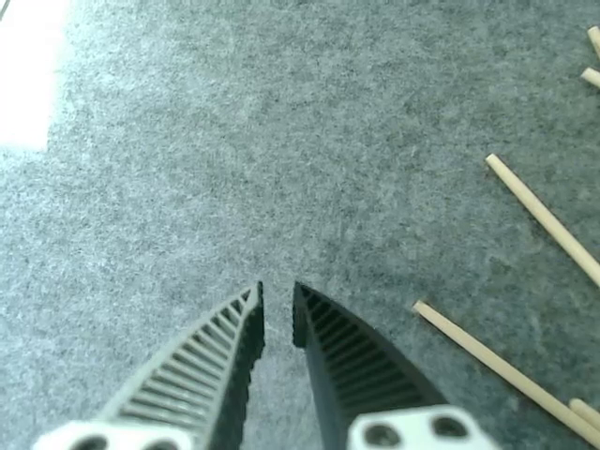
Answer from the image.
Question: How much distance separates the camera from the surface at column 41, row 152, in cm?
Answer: 22.3 cm

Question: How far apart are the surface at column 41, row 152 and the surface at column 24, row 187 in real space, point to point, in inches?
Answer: 0.8 in

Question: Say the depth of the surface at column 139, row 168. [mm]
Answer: 213 mm

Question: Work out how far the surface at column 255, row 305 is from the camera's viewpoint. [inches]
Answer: 4.7 in

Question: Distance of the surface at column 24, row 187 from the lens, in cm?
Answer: 21.9 cm

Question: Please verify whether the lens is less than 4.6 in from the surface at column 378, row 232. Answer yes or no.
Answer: no

